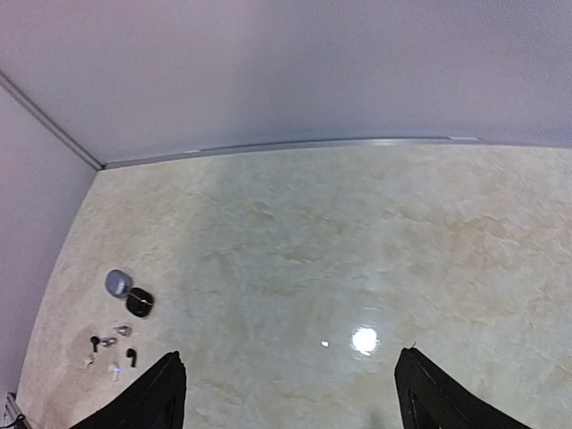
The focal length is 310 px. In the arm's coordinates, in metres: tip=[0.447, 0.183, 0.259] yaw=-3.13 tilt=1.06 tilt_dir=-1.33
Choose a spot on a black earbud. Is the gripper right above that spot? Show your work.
Black earbud: at (131, 353)
Where the gripper would land: (376, 380)
Error right in the picture ~ -0.365 m
Error up in the picture ~ 0.036 m
Picture right, in the arm's axes = (cos(yaw), sin(yaw)) = (cos(-3.13), sin(-3.13)) = (-1.000, -0.012)
Picture up, in the arm's axes = (-sin(yaw), cos(yaw)) = (0.012, -1.000)
Move = error right * picture right + error up * picture up = -0.365 * (-1.000, -0.012) + 0.036 * (0.012, -1.000) = (0.365, -0.032) m
New position = tip + move = (0.447, 0.183) + (0.365, -0.032) = (0.812, 0.151) m
Distance to move = sqrt(0.365**2 + (-0.032)**2) = 0.366 m
Lined up (within 0.02 m)? 0.366 >= 0.02, so no
